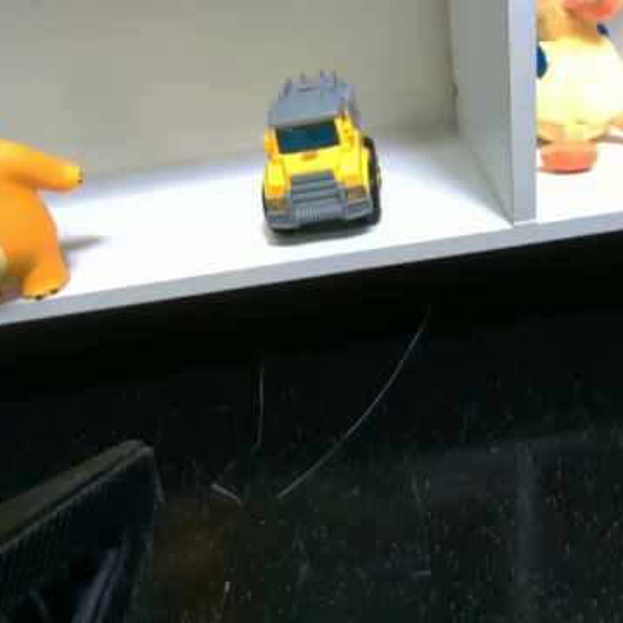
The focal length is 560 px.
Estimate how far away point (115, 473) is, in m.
0.093
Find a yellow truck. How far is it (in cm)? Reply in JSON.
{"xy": [321, 189], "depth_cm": 29.0}
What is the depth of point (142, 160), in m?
0.463
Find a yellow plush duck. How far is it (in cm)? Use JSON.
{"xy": [582, 68], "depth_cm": 33.9}
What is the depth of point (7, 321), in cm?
30.6
